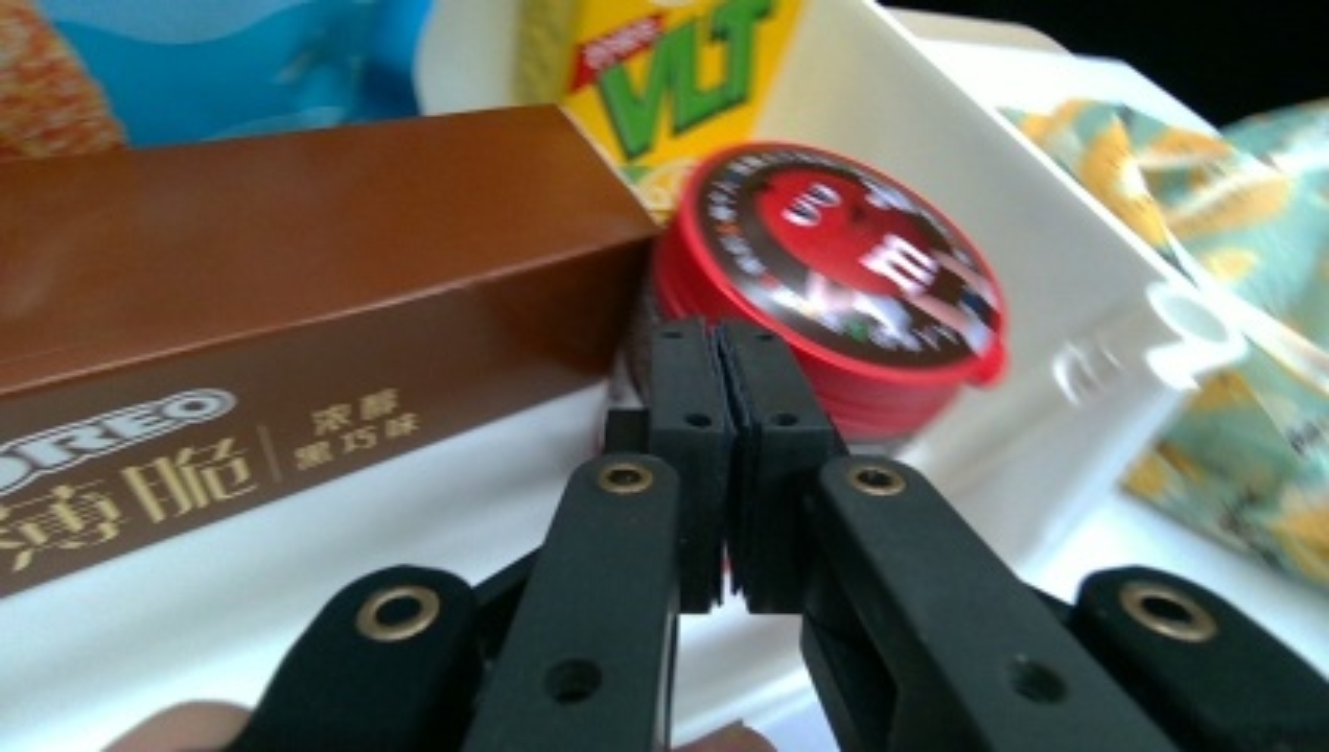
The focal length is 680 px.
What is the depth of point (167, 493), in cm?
12.0
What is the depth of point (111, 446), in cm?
10.4
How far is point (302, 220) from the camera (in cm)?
12.0
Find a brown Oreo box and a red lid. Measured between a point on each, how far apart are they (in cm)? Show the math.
Brown Oreo box: pixel (293, 302), depth ≈ 11.0 cm
Red lid: pixel (810, 249), depth ≈ 11.4 cm
Gap across the image ≈ 8.5 cm
Depth gap = 11.4 − 11.0 = 0.4 cm
Total distance = √(gap across the image² + depth gap²) = √(8.5² + 0.4²) = 8.5 cm
